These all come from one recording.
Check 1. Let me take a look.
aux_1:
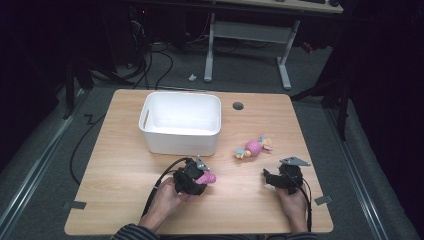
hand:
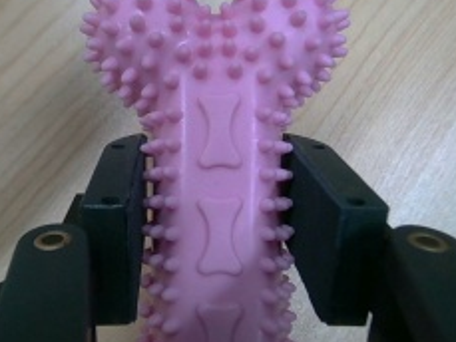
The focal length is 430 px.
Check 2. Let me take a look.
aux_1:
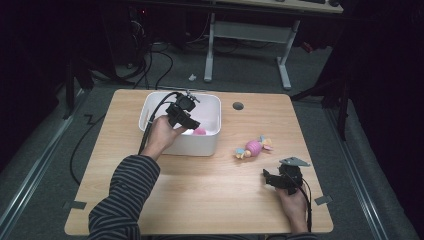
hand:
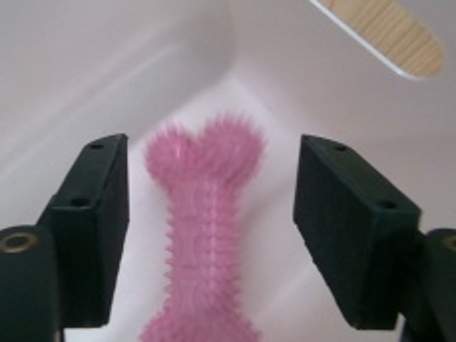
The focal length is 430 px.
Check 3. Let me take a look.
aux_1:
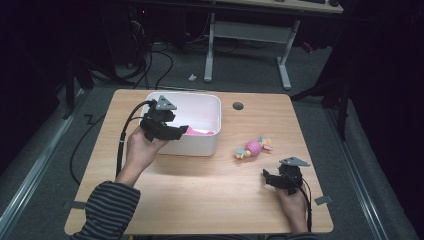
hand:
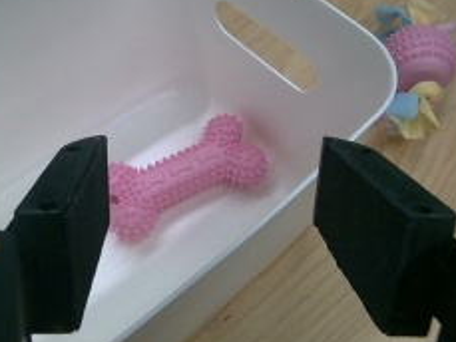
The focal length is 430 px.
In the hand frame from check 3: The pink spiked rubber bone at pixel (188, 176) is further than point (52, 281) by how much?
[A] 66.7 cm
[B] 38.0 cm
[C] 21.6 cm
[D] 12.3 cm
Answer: C
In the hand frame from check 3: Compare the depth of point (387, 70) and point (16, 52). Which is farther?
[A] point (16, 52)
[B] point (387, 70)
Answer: A
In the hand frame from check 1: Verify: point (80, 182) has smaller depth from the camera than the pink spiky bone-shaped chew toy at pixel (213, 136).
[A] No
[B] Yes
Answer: A
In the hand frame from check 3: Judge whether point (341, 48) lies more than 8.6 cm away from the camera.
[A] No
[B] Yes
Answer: B
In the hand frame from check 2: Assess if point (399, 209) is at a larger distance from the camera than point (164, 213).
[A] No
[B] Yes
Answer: A
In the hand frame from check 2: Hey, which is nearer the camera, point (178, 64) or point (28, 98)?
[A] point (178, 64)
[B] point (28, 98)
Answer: B
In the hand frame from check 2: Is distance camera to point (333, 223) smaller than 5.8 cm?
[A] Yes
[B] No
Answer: B
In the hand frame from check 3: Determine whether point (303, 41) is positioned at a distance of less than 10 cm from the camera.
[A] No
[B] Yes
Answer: A
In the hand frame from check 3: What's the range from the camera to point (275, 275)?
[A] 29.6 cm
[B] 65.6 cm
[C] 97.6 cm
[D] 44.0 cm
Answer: A
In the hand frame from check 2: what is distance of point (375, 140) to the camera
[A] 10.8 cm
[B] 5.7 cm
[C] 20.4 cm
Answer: C
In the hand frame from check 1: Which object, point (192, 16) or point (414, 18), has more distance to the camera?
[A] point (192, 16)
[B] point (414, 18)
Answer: B
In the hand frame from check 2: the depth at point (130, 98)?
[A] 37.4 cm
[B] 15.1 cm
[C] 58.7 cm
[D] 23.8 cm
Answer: D
